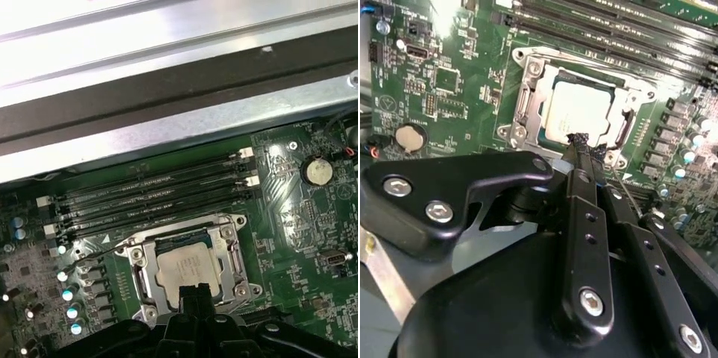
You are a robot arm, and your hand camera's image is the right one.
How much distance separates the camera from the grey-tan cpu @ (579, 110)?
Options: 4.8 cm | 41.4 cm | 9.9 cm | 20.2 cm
20.2 cm
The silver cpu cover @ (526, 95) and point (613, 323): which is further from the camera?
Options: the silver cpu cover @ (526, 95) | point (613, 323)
the silver cpu cover @ (526, 95)
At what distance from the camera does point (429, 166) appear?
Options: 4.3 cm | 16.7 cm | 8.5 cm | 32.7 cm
8.5 cm
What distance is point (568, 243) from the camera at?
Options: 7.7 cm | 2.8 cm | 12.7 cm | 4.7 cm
7.7 cm
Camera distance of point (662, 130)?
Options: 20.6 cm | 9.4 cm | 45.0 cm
20.6 cm
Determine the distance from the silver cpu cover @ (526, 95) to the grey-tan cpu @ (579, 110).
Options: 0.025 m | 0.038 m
0.038 m
